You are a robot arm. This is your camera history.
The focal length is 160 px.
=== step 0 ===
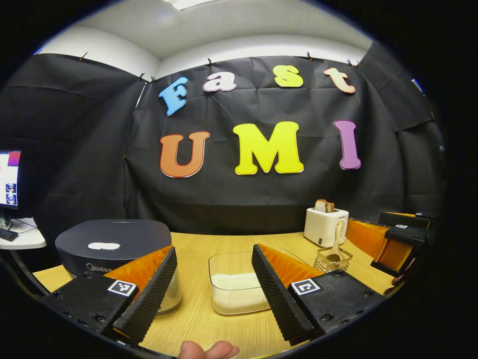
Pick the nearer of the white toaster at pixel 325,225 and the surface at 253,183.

Measured from the camera, the closer of the white toaster at pixel 325,225 and the surface at 253,183 is the white toaster at pixel 325,225.

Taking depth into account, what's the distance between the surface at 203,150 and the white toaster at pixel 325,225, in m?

The estimated distance from the white toaster at pixel 325,225 to the surface at 203,150 is 0.698 m.

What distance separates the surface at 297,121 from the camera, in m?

Measured from the camera, the surface at 297,121 is 0.692 m away.

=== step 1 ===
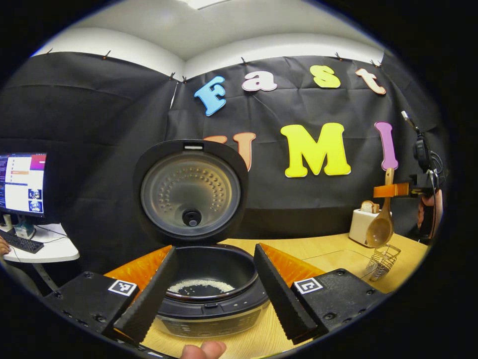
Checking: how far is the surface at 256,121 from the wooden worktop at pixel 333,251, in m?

Taking depth into account, the surface at 256,121 and the wooden worktop at pixel 333,251 are 0.801 m apart.

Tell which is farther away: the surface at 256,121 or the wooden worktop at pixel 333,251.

Between the surface at 256,121 and the wooden worktop at pixel 333,251, the greater distance from the camera belongs to the surface at 256,121.

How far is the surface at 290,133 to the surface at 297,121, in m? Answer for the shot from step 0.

A straight line from the surface at 290,133 to the surface at 297,121 would be 0.088 m long.

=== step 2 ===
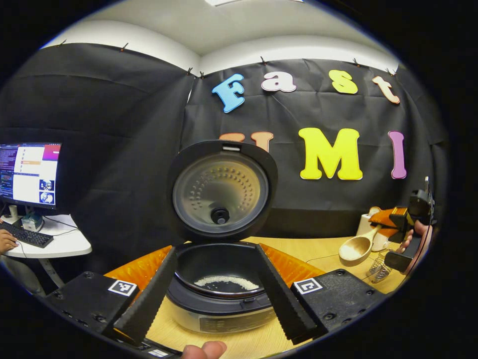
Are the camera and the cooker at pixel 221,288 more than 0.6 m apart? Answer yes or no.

no

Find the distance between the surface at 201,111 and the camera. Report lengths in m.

The estimated depth of the surface at 201,111 from the camera is 0.969 m.

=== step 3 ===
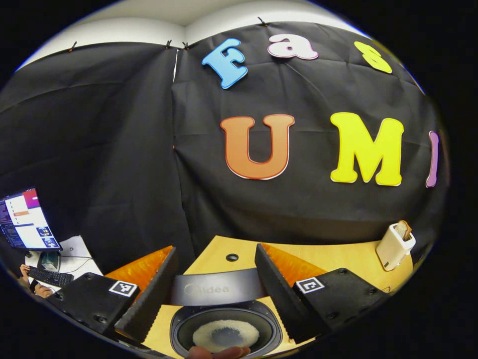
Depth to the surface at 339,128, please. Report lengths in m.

The distance between the camera and the surface at 339,128 comes out to 0.450 m.

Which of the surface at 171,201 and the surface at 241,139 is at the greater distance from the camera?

Comparing the surface at 171,201 with the surface at 241,139, the object at greater depth is the surface at 171,201.

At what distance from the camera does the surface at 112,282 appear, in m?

The surface at 112,282 has a depth from the camera of 0.049 m.

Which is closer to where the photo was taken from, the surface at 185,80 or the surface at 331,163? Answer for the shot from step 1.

Measured from the camera, the closer of the surface at 185,80 and the surface at 331,163 is the surface at 331,163.

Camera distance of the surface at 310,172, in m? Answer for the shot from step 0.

The surface at 310,172 appears at a camera distance of 0.680 m.

